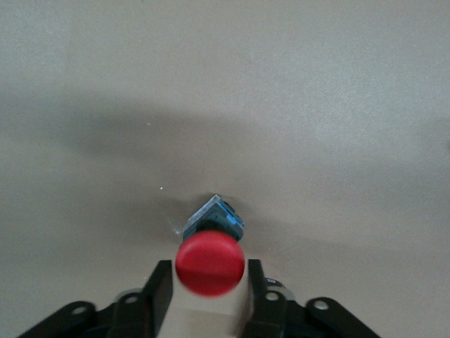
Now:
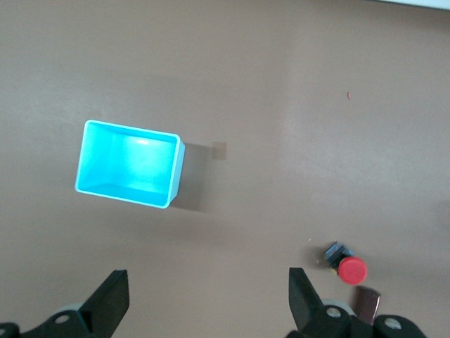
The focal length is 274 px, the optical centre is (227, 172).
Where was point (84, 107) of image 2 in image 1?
out of view
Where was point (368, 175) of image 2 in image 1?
[288, 56]
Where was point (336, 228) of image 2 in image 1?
[215, 170]
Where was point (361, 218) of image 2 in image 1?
[267, 151]
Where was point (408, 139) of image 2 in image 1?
out of view
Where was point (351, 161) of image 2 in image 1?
[252, 20]
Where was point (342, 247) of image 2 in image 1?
[219, 210]
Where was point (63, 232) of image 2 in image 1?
out of view
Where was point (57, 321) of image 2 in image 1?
on the gripper
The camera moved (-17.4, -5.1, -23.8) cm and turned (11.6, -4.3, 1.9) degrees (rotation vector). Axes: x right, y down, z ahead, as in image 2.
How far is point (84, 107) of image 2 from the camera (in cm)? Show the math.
In image 1: out of view, so can't triangulate
Depth ≈ 47.3 cm
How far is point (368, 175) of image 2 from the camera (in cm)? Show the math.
In image 1: (288, 56)
Lens distortion: small
With the camera's turn undone = (288, 56) rotated by (-11.6, 4.3, -1.9) degrees = (303, 113)
Disparity in x = 303 − 368 = -65 px
Pixels from centre = 303 − 227 = 76 px
Depth = (focal length × move right − pixels from centre × move ahead) / disparity = (274 × (-17.4) − 76 × (-23.8)) / (-65) = (-4767.6 − (-1808.8)) / (-65) = -2958.8 / (-65) = 45.5 cm
